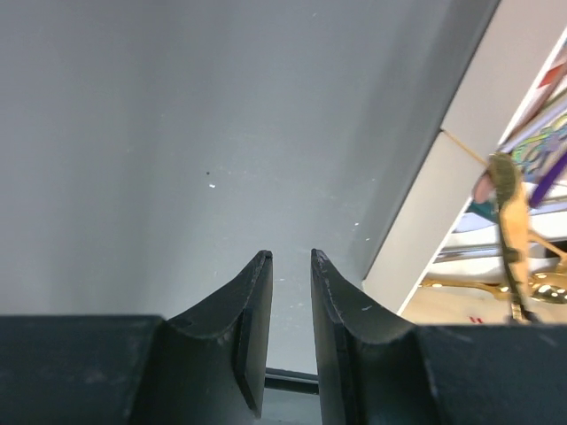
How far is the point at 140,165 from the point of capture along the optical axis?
0.270 metres

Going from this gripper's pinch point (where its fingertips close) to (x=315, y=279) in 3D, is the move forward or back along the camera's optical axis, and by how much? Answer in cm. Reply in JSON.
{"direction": "back", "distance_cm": 3.6}

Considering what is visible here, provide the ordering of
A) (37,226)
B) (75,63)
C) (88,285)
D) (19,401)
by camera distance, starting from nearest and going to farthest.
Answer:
(19,401) < (75,63) < (37,226) < (88,285)

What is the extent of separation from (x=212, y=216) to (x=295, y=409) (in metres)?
0.318

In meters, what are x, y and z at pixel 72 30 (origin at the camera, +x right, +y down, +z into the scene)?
(-0.138, -0.116, 0.218)

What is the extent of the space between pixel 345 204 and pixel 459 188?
0.097 m

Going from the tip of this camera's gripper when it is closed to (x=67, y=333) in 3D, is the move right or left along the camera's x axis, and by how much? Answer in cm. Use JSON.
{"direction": "left", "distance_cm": 2.3}

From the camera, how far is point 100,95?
24.0 cm

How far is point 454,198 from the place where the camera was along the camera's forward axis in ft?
0.742

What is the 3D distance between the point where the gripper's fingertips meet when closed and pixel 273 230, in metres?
0.161

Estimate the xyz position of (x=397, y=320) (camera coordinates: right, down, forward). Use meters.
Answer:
(0.025, 0.024, 0.078)

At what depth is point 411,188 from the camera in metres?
0.292

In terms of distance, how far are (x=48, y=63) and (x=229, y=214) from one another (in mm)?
165

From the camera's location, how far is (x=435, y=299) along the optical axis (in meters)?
0.350

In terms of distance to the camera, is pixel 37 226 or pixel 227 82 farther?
pixel 37 226

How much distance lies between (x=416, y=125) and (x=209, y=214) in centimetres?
18.3

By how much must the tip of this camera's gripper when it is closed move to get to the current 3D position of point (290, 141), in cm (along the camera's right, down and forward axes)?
(0.1, -7.4, 11.6)

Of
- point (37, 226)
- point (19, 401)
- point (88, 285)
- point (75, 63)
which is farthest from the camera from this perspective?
point (88, 285)

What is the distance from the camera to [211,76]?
0.779ft

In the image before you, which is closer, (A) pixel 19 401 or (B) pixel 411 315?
(A) pixel 19 401

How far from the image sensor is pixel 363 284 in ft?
1.140

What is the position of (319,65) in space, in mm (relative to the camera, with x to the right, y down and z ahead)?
(21, -102, 236)

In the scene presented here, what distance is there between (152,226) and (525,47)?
0.962 feet

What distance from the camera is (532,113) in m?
0.194

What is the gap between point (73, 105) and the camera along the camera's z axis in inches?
9.57

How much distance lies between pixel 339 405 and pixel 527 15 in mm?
235

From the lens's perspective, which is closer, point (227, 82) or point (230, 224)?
point (227, 82)
